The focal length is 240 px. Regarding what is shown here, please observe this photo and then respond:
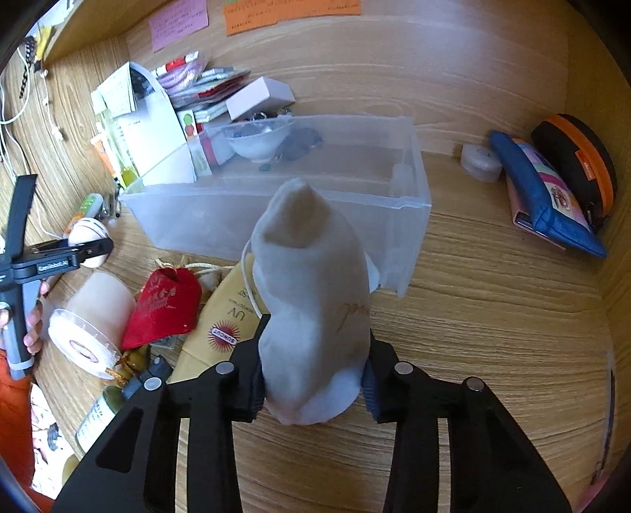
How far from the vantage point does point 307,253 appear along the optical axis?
0.075 m

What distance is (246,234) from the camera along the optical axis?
0.166 m

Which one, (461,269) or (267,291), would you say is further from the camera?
(461,269)

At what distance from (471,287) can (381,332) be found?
8.2 centimetres

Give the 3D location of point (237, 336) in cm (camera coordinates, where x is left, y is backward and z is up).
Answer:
(3.9, -12.0, -3.8)

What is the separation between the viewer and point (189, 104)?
250mm

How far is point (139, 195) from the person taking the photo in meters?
0.162

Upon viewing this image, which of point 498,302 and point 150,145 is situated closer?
point 498,302

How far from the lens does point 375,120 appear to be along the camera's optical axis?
0.212 m

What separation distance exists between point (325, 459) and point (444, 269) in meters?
0.156

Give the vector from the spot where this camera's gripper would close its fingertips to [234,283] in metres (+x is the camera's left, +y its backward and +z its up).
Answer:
(0.047, -0.009, 0.024)

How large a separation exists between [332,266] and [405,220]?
59 mm

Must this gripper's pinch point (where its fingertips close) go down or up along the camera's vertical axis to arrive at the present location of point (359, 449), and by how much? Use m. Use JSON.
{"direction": "down", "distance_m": 0.062}

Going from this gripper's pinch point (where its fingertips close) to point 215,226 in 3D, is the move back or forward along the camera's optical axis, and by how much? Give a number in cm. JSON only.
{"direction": "forward", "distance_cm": 3.9}

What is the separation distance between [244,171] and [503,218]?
12.94 inches

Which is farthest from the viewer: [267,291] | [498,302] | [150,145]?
[150,145]

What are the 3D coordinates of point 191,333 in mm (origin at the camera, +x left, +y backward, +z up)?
(69, -124, -40)

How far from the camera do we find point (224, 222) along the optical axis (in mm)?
161

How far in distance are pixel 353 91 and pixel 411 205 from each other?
0.908 feet

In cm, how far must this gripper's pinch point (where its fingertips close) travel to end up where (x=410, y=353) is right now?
6.2

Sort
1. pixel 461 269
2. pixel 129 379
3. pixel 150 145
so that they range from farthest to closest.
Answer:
1. pixel 150 145
2. pixel 461 269
3. pixel 129 379

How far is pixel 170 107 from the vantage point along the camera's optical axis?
0.763 ft

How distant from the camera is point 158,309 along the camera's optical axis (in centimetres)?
13.1

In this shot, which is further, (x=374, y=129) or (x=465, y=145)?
(x=465, y=145)

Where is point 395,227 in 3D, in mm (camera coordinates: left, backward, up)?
(-43, -121, 18)

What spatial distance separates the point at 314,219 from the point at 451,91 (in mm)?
326

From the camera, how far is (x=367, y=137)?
0.228 m
